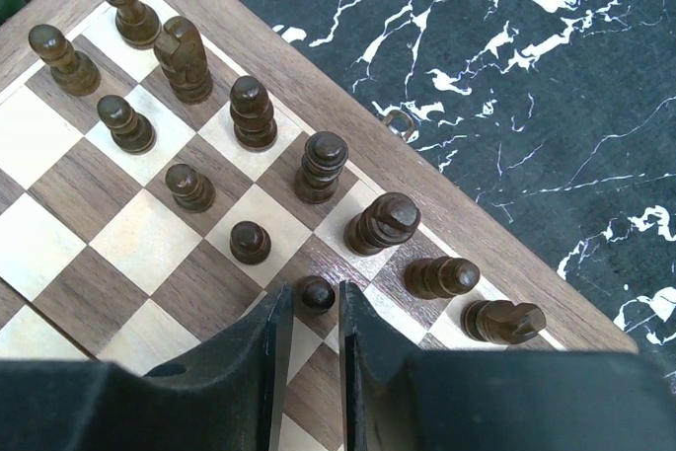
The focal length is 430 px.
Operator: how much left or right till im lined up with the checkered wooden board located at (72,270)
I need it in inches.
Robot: Just about 3.6 inches to the left.
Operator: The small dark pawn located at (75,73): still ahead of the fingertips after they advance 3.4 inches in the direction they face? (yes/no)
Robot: no
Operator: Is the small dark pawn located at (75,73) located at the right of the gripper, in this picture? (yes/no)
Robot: no
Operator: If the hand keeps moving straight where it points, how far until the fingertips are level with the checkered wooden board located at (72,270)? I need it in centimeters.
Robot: About 1.2 centimeters along the axis.
